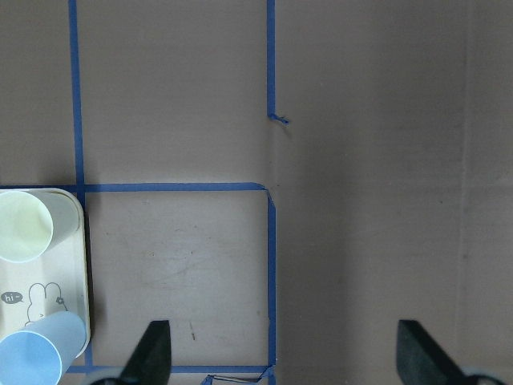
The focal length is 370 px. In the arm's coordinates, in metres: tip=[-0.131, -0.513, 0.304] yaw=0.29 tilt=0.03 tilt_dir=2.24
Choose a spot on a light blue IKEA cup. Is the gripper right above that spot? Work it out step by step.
Light blue IKEA cup: at (38, 353)
Spot straight below the gripper: (271, 220)
Offset right in the image ≈ -0.287 m
Offset up in the image ≈ -0.157 m
Image right, in the arm's axes = (cos(yaw), sin(yaw)) = (cos(0.29), sin(0.29)) = (0.958, 0.286)
Image up, in the arm's axes = (-sin(yaw), cos(yaw)) = (-0.286, 0.958)
Move = offset right * image right + offset up * image up = -0.287 * (0.958, 0.286) + (-0.157) * (-0.286, 0.958) = (-0.230, -0.232) m
Target = tip + move = (-0.131, -0.513) + (-0.230, -0.232) = (-0.361, -0.745) m
Length of the move = sqrt((-0.230)^2 + (-0.232)^2) = 0.327 m
Lined up (within 0.02 m)? 0.327 >= 0.02, so no
